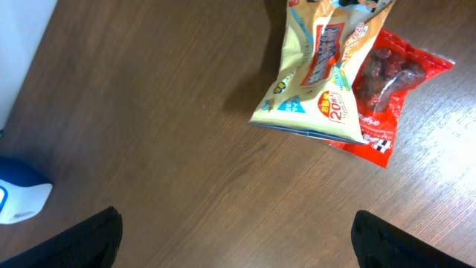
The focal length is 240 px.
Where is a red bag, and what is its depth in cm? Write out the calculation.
Position in the image: (399, 66)
Opposite edges: (362, 156), (415, 49)
Size in pixels = √((415 - 362)² + (156 - 49)²) = 119 px
True size ≈ 14.4 cm
Distance from the camera = focal length · true size / size in pixels = 240 · 14.4 / 119 = 29.0 cm
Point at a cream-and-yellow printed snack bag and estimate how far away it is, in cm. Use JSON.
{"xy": [308, 107], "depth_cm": 27.4}
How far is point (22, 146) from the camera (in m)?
0.47
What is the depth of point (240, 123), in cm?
37.9
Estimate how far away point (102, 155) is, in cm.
43.5
